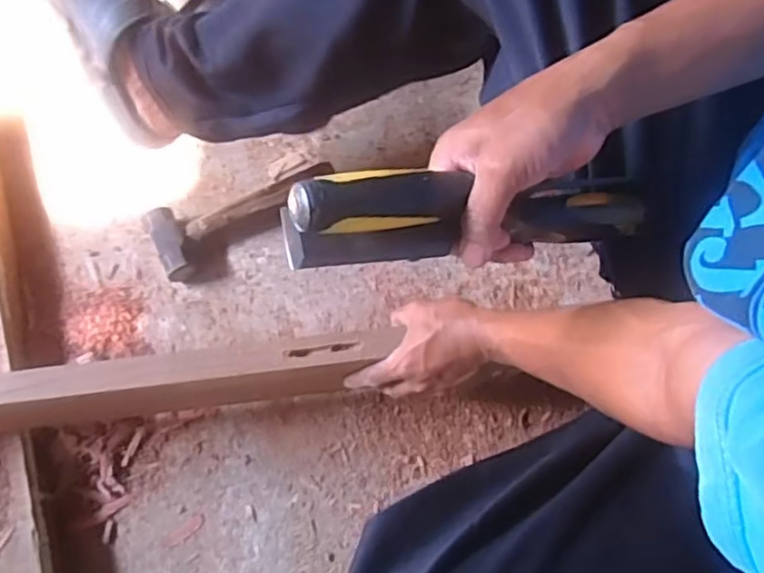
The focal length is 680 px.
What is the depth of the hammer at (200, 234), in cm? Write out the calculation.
Edge pixels: (146, 228), (333, 168)
Actual size across the view ≈ 23.7 cm
Size in the image = √((333 - 146)² + (228 - 168)²) = 196 px
Depth = focal length × actual size / size in the image = 680 × 23.7 / 196 = 82.2 cm
